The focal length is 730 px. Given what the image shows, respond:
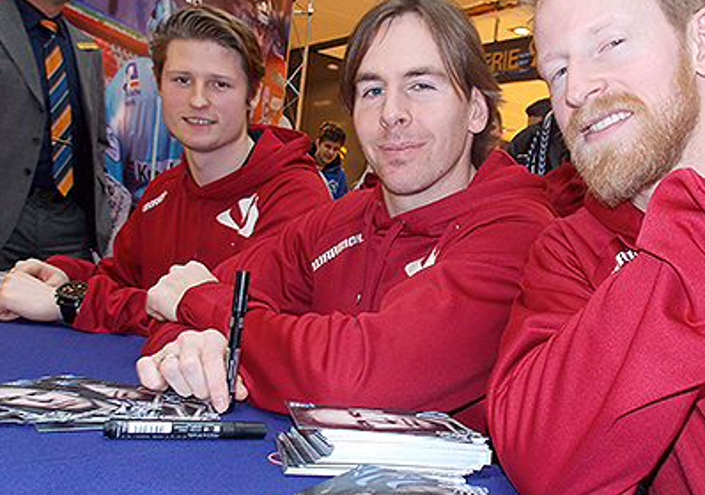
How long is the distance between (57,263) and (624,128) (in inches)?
76.9

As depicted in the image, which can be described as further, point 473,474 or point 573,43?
point 573,43

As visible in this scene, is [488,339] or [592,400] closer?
[592,400]

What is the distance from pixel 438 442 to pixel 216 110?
1.80 metres

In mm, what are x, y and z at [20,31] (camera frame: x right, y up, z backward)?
(-1496, 978, -3374)

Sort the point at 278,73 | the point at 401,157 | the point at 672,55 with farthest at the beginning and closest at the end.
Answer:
the point at 278,73 → the point at 401,157 → the point at 672,55

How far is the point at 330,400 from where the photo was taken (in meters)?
1.21

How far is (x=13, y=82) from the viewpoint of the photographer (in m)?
3.35

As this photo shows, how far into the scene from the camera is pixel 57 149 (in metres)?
3.54

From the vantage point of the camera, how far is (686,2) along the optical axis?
4.02 feet

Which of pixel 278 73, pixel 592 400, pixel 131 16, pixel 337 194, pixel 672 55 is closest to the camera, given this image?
pixel 592 400

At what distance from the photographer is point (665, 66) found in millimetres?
1180

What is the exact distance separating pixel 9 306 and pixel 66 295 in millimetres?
137

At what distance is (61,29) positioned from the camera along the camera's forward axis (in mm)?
3661

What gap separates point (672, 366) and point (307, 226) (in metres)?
1.17

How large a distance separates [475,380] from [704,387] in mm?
400

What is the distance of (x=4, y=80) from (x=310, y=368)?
2.74m

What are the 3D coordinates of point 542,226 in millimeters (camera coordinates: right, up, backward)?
(389, 43, -1466)

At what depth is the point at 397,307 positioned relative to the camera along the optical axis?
1265 mm

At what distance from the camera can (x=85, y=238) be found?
3.62 metres

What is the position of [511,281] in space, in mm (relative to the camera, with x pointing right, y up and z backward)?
(296, -63, -1343)

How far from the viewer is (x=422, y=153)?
1.64 metres

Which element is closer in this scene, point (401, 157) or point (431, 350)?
point (431, 350)
